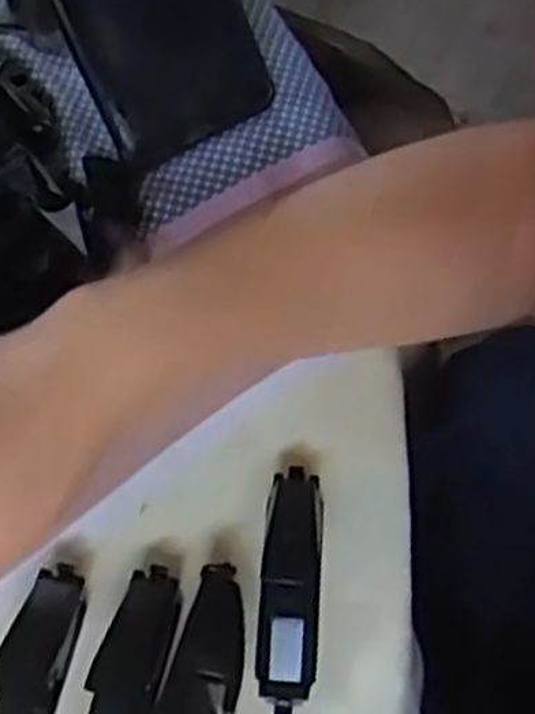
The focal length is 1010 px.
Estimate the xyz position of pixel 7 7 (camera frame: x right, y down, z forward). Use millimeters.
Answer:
(-129, -173, 497)

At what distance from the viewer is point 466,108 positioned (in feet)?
5.282

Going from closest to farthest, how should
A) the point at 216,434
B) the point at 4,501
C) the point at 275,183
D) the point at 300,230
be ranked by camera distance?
the point at 4,501, the point at 300,230, the point at 216,434, the point at 275,183

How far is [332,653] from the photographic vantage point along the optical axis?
1.081ft

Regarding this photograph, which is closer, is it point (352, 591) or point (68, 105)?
point (352, 591)

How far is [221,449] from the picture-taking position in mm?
366

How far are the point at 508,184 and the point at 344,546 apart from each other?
136 millimetres

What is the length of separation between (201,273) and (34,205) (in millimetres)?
116

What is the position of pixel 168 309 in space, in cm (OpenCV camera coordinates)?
(-3.2, -1.6, 32.7)

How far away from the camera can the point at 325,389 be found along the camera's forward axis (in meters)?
0.373

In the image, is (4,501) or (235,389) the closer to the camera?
(4,501)

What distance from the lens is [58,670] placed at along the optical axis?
31.9cm

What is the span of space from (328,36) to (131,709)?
587mm

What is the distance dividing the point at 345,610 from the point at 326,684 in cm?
2.5

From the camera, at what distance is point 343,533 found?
0.354 m

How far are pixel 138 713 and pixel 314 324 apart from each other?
135 millimetres

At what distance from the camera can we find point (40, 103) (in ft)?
1.498

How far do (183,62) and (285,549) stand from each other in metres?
0.220

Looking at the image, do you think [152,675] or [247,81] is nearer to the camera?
[152,675]

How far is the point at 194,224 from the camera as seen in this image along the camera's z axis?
0.422 meters

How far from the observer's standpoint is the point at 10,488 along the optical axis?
11.11 inches

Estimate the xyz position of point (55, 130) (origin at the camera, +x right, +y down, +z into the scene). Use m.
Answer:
(-0.096, -0.102, 0.453)

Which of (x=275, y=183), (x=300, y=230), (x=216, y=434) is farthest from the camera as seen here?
(x=275, y=183)
